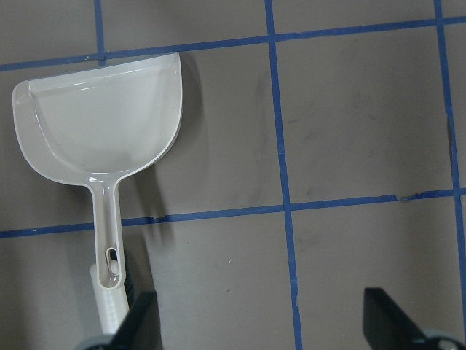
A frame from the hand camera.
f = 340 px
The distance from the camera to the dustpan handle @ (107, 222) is 16 inches.
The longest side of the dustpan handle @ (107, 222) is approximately 5 inches.
